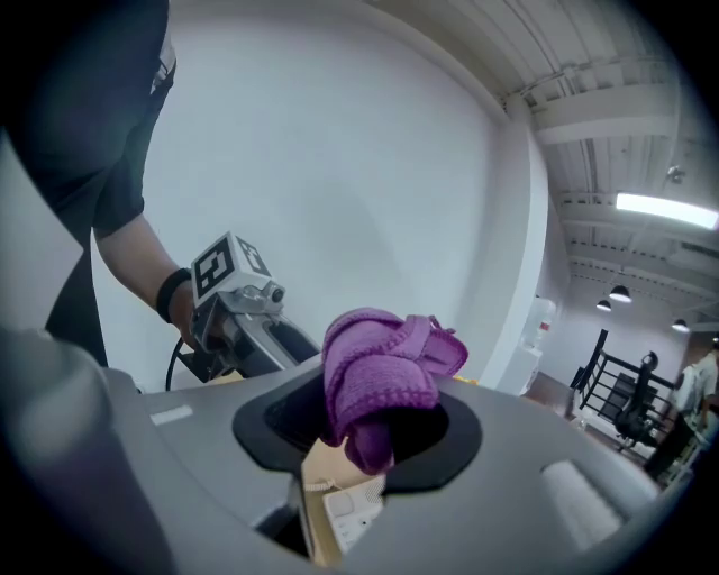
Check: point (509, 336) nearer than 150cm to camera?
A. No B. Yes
B.

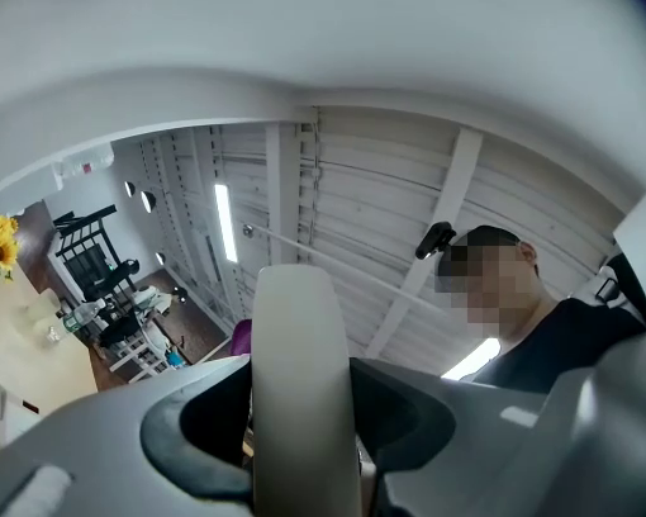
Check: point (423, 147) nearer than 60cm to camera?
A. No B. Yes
A.

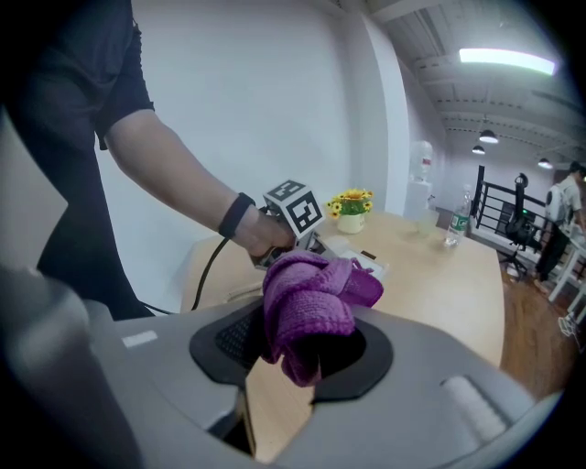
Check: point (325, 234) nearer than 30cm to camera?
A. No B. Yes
A.

